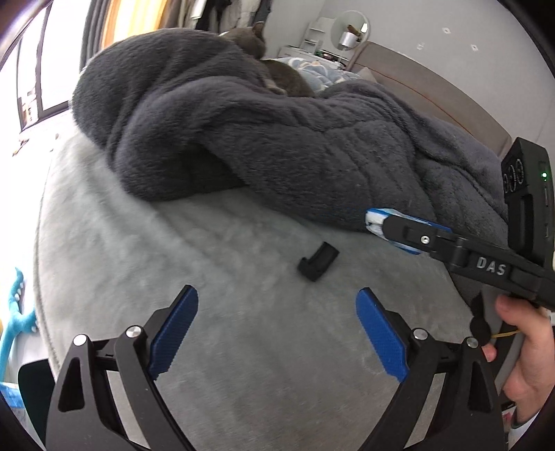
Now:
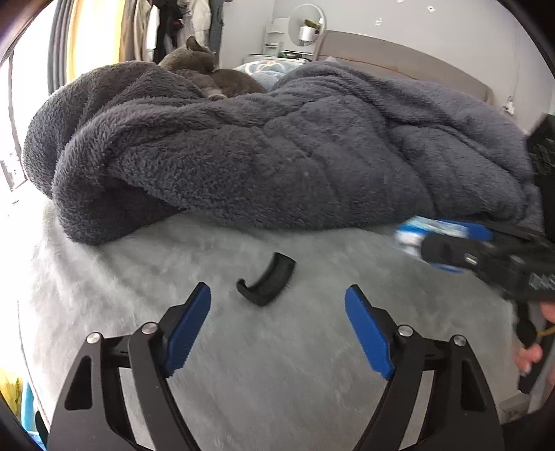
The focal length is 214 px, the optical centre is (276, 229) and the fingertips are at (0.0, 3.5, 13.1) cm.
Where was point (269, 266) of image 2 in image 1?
[317, 252]
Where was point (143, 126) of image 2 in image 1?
[249, 108]
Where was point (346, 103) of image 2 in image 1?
[389, 130]
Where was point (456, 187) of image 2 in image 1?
[460, 222]
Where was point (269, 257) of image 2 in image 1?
[317, 244]
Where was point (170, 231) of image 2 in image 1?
[225, 203]
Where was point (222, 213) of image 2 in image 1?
[290, 200]
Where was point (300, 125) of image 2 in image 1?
[353, 141]
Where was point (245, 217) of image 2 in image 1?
[304, 208]
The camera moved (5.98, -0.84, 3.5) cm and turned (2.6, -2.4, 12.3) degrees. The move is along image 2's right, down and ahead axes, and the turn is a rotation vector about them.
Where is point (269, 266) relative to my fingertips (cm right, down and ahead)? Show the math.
Match in image 1: (317, 252)
Lens distortion: small
With the camera's turn undone = (317, 252) rotated by (-2.6, 2.4, -12.3) degrees = (332, 252)
Disparity in x = 332 - 269 = 63 px
Pixels from centre = 332 - 276 = 56 px
Depth = (focal length * move right - pixels from centre * move ahead) / disparity = (214 * 5.98 - 56 * 3.5) / 63 = (1279.72 - 196) / 63 = 1083.72 / 63 = 17.2 cm
Right of the camera = (x - centre x) * depth / focal length = (269 - 276) * 17.2 / 214 = -0.6 cm
Down from the camera = (y - centre y) * depth / focal length = (266 - 229) * 17.2 / 214 = 3.0 cm
From the fingertips = (right, down, depth) - fingertips = (-0.6, 3.0, 17.2) - (0.0, 3.5, 13.1) = (-0.6, -0.5, 4.1) cm
Is that point where the fingertips would close? no
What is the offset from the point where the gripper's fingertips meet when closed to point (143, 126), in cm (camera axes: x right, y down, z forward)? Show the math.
Match in image 1: (249, 108)
Lens distortion: too large to triangulate
Depth by eye ~ 11.7 cm
Right of the camera ~ -9.4 cm
Down from the camera ~ -7.4 cm
From the fingertips = (right, down, depth) - fingertips = (-9.4, -7.4, 11.7) - (0.0, 3.5, 13.1) = (-9.4, -10.9, -1.4) cm
Is that point where the fingertips would close? no
